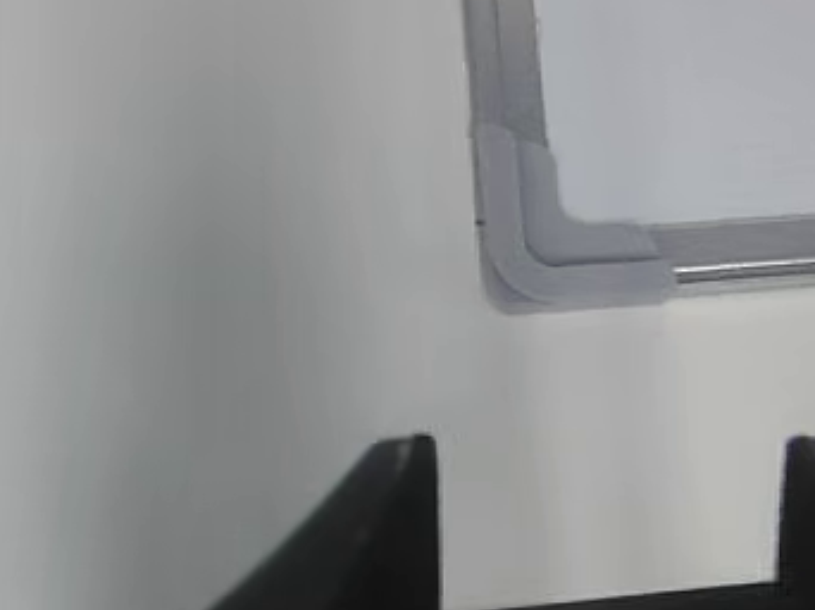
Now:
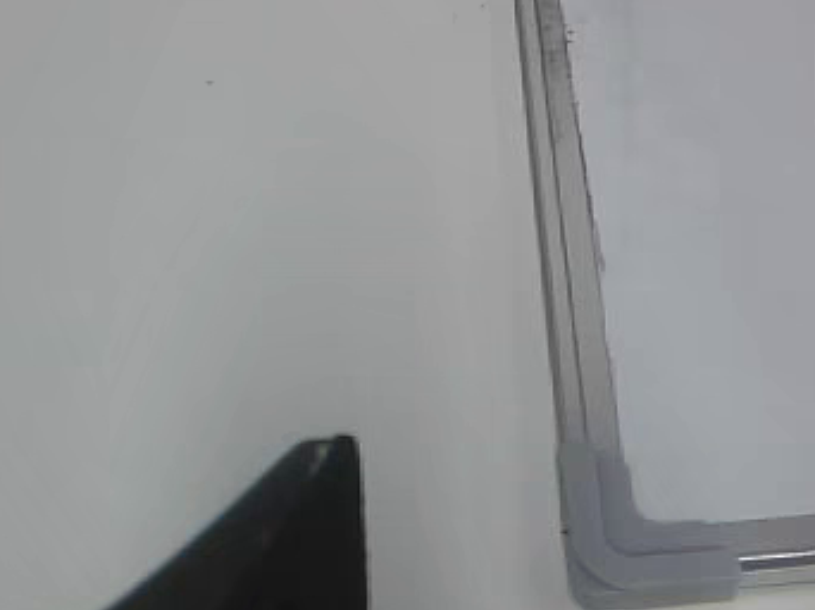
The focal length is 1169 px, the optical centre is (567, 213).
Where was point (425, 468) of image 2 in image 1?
[311, 145]
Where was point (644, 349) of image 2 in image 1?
[577, 6]
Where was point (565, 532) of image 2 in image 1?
[478, 229]
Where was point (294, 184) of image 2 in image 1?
out of view
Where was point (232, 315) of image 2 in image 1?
out of view
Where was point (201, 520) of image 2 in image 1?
[40, 202]
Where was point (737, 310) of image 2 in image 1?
out of view
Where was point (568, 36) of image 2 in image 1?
out of view
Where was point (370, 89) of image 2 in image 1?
out of view
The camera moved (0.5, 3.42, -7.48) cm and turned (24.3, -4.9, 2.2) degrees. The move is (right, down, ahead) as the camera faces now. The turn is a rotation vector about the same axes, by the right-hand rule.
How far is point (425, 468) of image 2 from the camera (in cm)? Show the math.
Match in image 1: (311, 145)
Lens distortion: small
With the camera's turn undone = (311, 145) rotated by (-24.3, 4.9, -2.2) degrees = (409, 667)
Disparity in y = 667 − 468 = 199 px
Pixels from centre = 667 − 213 = 454 px
Depth = (focal length × move down − pixels from centre × move ahead) ÷ disparity = (1169 × 3.42 − 454 × (-7.48)) ÷ 199 = (3997.98 − (-3395.92)) ÷ 199 = 7393.9 ÷ 199 = 37.2 cm
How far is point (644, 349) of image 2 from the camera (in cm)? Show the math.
Match in image 1: (577, 6)
Lens distortion: small
With the camera's turn undone = (577, 6) rotated by (-24.3, 4.9, -2.2) degrees = (681, 508)
Disparity in y = 508 − 349 = 159 px
Pixels from centre = 508 − 213 = 295 px
Depth = (focal length × move down − pixels from centre × move ahead) ÷ disparity = (1169 × 3.42 − 295 × (-7.48)) ÷ 159 = (3997.98 − (-2206.6)) ÷ 159 = 6204.58 ÷ 159 = 39.0 cm
